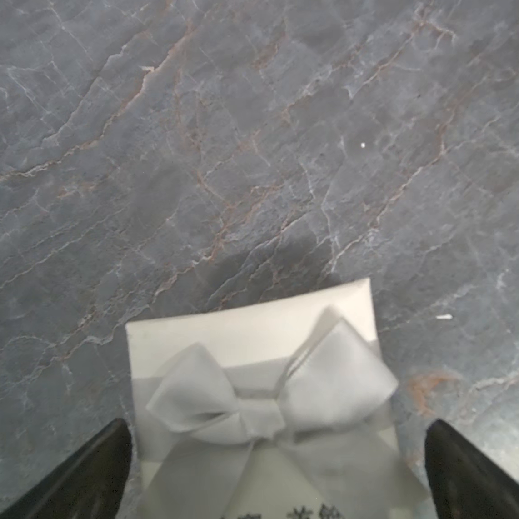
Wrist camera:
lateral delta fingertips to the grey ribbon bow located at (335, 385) Right 1.4 centimeters
